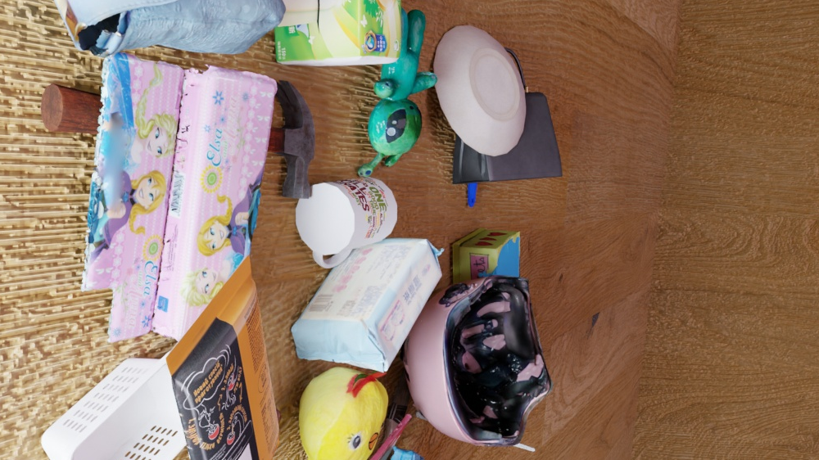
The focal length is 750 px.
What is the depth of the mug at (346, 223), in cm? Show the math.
Edges: (300, 238), (389, 188)
Physical size parallel to the image plane ≈ 11.2 cm
Apparent size = √((389 − 300)² + (238 − 188)²) = 102 px
Distance from the camera = focal length × physical size ÷ apparent size = 750 × 11.2 ÷ 102 = 82.4 cm
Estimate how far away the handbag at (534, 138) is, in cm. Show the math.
Edges: (453, 151), (559, 151)
Physical size parallel to the image plane ≈ 16.0 cm
Apparent size = 559 − 453 = 106 px
Distance from the camera = focal length × physical size ÷ apparent size = 750 × 16.0 ÷ 106 = 113.2 cm
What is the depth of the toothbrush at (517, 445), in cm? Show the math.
Edges: (415, 414), (536, 450)
Physical size parallel to the image plane ≈ 18.1 cm
Apparent size = √((536 − 415)² + (450 − 414)²) = 126 px
Distance from the camera = focal length × physical size ÷ apparent size = 750 × 18.1 ÷ 126 = 107.7 cm
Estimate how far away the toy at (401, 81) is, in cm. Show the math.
Edges: (419, 10), (366, 177)
Physical size parallel to the image plane ≈ 20.5 cm
Apparent size = √((419 − 366)² + (177 − 10)²) = 175 px
Distance from the camera = focal length × physical size ÷ apparent size = 750 × 20.5 ÷ 175 = 87.9 cm
